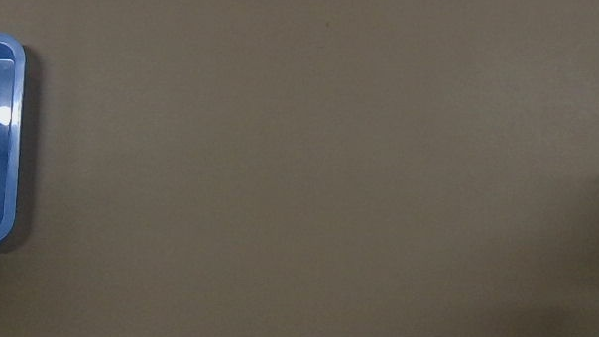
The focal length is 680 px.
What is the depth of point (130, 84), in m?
0.892
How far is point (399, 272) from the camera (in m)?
0.861
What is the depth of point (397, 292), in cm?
85.7
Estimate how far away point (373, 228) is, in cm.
86.6
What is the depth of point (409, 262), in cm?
86.1
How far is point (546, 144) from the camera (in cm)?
88.8
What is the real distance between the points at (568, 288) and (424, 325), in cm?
18.9
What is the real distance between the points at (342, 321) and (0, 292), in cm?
42.7
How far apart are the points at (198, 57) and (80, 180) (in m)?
0.220
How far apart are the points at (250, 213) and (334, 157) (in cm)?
13.1
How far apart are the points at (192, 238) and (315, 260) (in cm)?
15.8
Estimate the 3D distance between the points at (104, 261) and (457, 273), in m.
0.446
